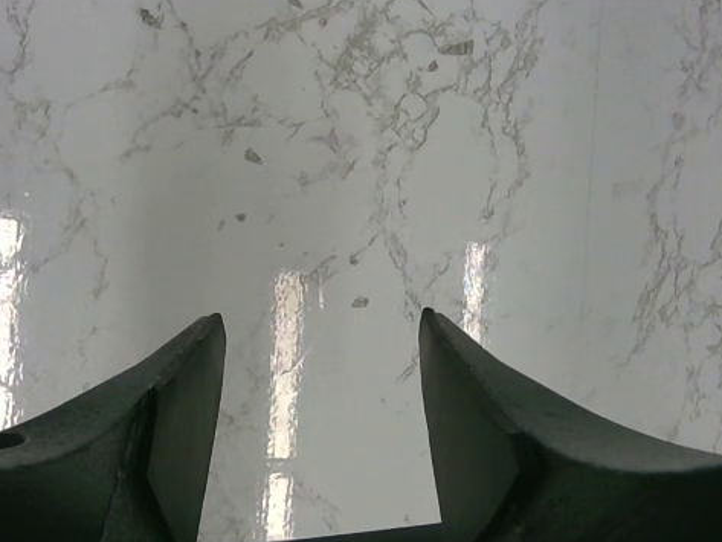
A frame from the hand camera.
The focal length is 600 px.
The z-distance from the camera to the spot at (571, 458) is 6.6 cm.
The z-distance from the camera to the spot at (104, 393) is 9.3 cm.
The z-distance from the camera to the spot at (547, 416) is 8.6 cm.
The z-distance from the camera to the spot at (680, 269) is 45.9 cm.
The z-distance from the camera to the spot at (270, 370) is 33.4 cm.
The z-distance from the camera to the spot at (156, 240) is 30.4 cm.
The photo places the spot at (327, 60) at a depth of 33.5 cm.
Straight-line distance, the spot at (680, 269) to the spot at (156, 240): 37.8 cm.
